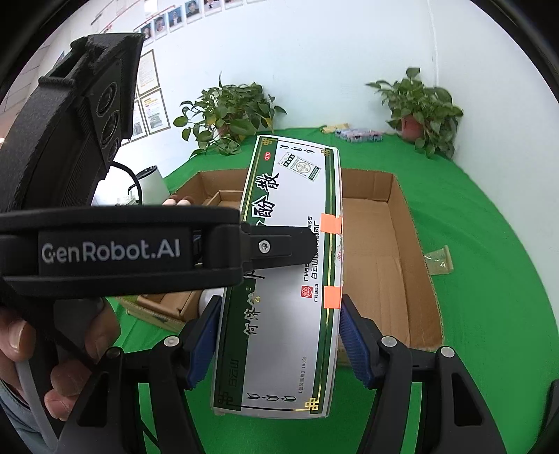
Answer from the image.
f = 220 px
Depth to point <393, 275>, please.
29.6 centimetres

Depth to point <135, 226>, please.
4.5 centimetres

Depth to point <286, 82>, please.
88.2 centimetres

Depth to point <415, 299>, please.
23.1 centimetres

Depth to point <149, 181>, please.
50.2 centimetres

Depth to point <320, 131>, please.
96.2 centimetres

